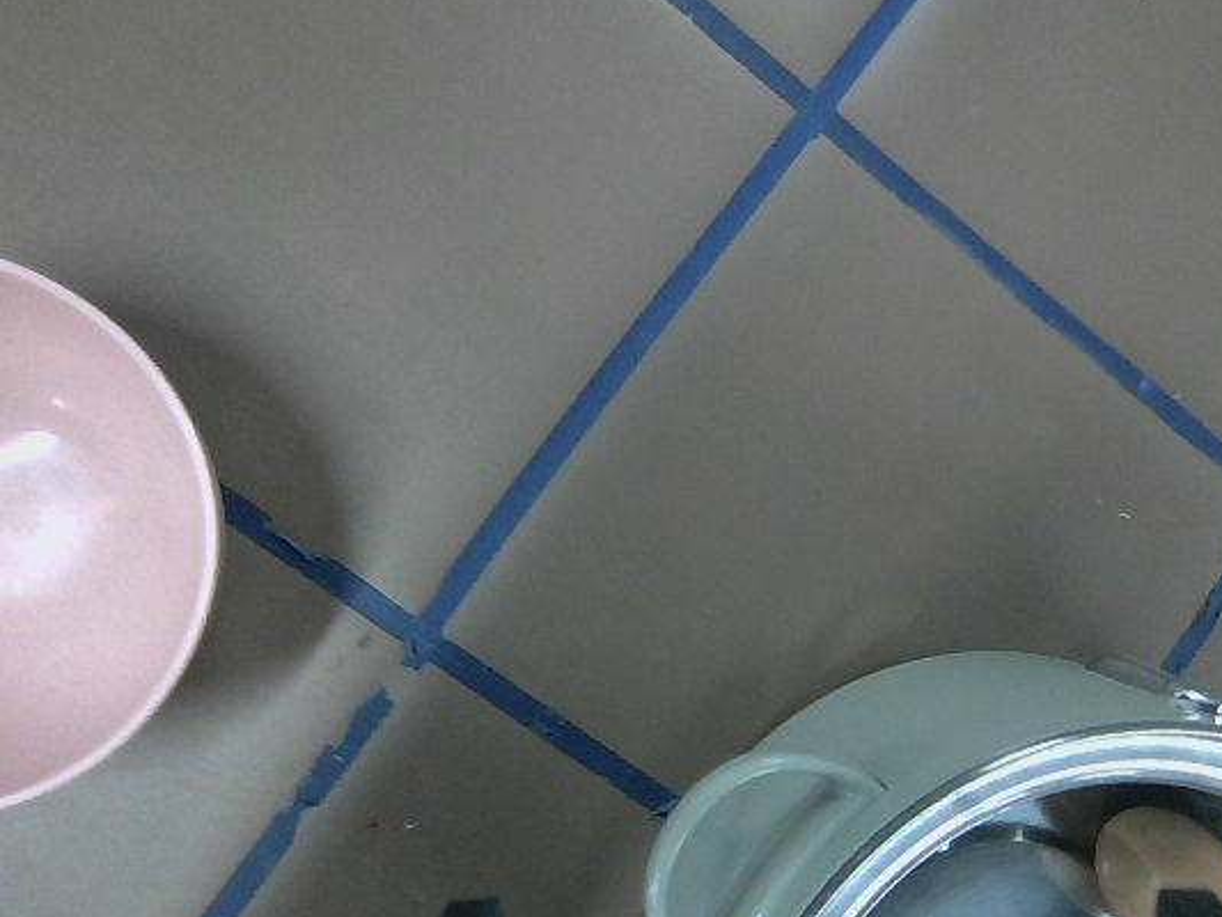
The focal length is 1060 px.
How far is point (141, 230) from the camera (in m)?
0.358
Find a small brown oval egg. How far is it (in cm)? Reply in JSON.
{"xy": [1149, 847], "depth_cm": 36.8}
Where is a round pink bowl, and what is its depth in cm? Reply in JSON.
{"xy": [108, 491], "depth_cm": 34.8}
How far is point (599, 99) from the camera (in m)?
0.386
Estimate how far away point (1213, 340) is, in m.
0.433
